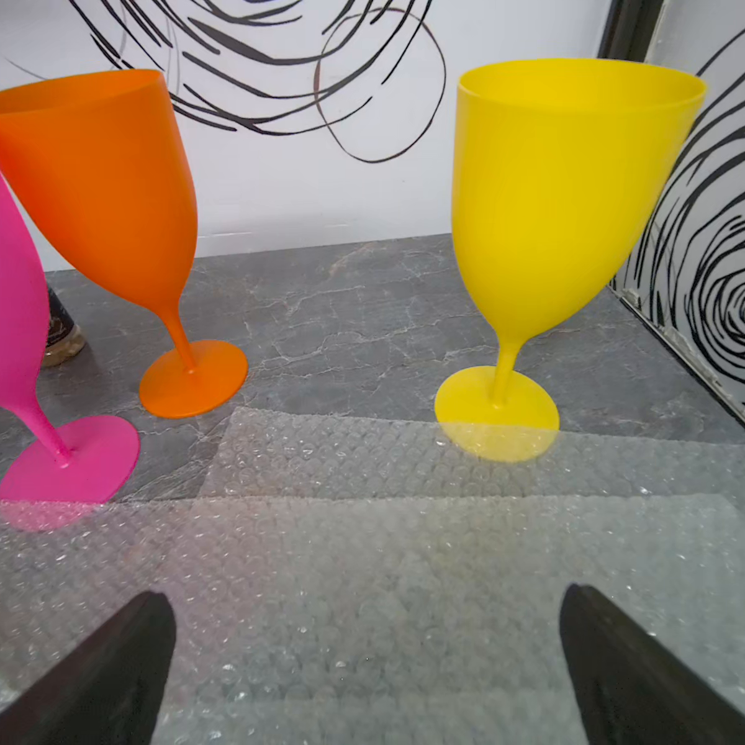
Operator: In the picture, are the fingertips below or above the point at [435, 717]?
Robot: above
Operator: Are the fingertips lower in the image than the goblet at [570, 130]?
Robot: yes
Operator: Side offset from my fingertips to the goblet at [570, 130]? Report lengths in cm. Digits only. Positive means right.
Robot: +6.0
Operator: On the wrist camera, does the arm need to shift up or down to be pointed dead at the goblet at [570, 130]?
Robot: up
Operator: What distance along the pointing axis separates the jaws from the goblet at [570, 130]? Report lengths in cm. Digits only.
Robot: 8.1
